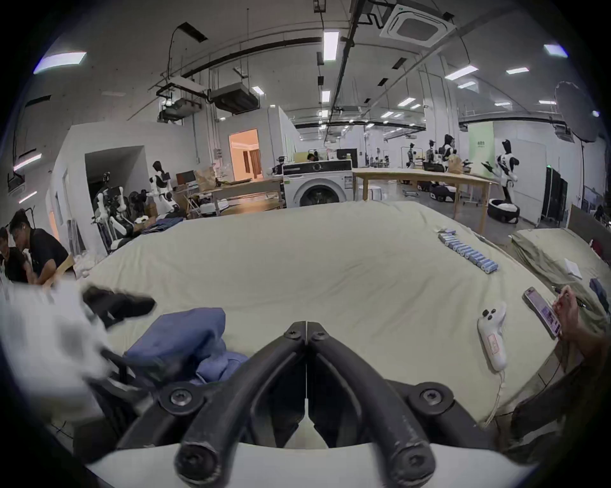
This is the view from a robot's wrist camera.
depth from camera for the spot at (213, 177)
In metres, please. 1.607
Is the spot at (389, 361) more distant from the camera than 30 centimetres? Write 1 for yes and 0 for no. 0
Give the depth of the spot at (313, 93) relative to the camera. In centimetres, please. 608.7
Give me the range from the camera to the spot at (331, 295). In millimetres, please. 357
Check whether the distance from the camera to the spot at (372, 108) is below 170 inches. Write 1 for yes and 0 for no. 0
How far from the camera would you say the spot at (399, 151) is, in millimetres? 6078
